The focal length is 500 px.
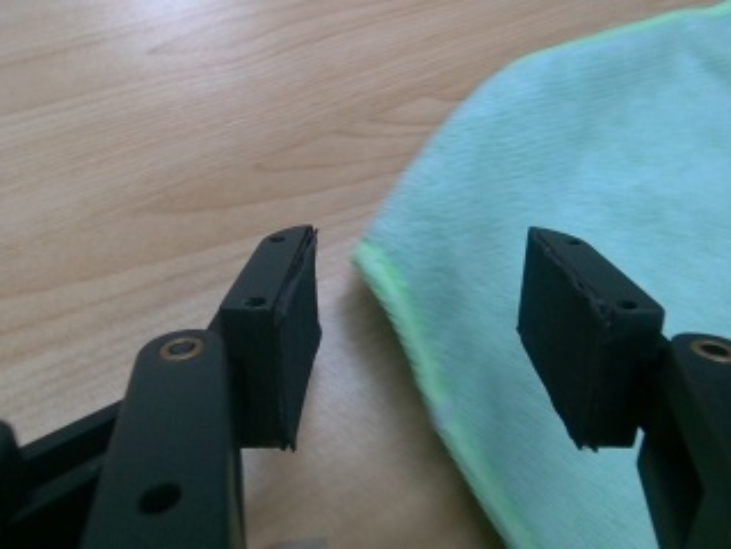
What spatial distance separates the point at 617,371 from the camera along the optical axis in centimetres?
7.3

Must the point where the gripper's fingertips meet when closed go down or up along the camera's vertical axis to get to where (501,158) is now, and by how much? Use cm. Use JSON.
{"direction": "up", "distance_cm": 3.0}

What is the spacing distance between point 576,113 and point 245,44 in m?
0.113

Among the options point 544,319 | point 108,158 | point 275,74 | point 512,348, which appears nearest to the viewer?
point 544,319

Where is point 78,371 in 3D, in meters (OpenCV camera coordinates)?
(-0.064, 0.022, 0.113)

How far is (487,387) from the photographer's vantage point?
0.355 ft

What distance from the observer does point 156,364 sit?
0.230 ft

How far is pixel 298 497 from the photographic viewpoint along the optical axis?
10.7cm

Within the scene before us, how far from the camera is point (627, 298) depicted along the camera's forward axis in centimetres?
7.4

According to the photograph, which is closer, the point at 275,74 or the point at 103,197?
the point at 103,197

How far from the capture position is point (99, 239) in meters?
0.128

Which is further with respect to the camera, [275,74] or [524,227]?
[275,74]

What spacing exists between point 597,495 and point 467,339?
4.2 cm

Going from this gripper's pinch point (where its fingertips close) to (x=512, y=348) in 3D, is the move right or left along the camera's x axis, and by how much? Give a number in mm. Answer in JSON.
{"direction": "right", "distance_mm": 25}

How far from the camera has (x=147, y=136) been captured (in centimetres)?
14.4

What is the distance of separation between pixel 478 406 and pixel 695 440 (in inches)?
1.99

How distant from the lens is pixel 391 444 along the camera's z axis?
114 mm

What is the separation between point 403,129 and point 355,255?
0.057 m

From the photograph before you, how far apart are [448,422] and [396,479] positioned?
17 mm

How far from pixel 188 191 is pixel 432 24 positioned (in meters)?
0.109

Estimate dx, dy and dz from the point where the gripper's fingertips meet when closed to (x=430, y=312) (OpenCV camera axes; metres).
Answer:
(0.005, 0.013, 0.007)

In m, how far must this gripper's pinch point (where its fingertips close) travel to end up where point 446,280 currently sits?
0.017

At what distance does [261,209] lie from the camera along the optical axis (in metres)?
0.137

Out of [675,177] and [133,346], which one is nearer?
[133,346]

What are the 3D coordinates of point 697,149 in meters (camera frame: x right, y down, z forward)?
(0.118, -0.044, 0.169)

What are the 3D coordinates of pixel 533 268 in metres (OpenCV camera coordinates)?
(0.033, -0.001, 0.096)

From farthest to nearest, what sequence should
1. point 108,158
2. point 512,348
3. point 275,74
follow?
point 275,74 → point 108,158 → point 512,348
